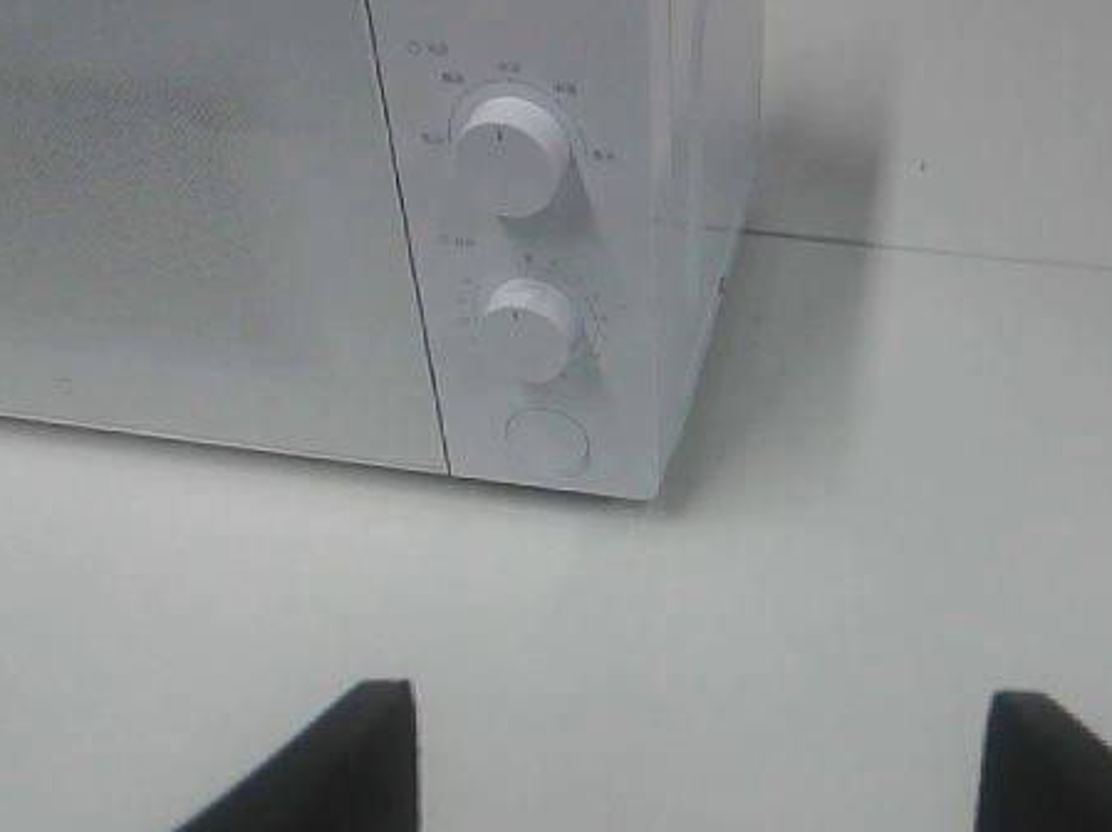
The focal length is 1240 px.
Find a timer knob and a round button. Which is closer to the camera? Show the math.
Timer knob: at (533, 328), depth: about 29.6 cm
Round button: at (516, 154), depth: about 26.5 cm
Compare the depths: 26.5 < 29.6
Answer: round button
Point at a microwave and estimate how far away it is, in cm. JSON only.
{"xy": [323, 179], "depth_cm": 28.5}
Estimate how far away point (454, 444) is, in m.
0.343
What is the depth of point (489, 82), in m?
0.260
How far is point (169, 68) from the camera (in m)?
0.271
